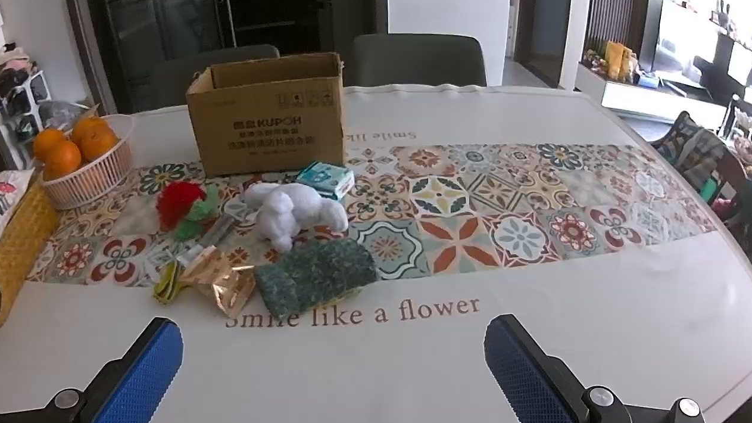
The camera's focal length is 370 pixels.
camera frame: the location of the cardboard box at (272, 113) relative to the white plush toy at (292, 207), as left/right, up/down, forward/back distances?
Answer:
Left 4.0 centimetres, up 13.9 centimetres and forward 8.2 centimetres
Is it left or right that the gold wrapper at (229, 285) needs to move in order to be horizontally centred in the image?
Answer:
Right
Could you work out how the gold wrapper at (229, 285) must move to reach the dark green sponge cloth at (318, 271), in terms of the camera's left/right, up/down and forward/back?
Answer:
Right 9.9 centimetres, up 1.6 centimetres and forward 0.6 centimetres
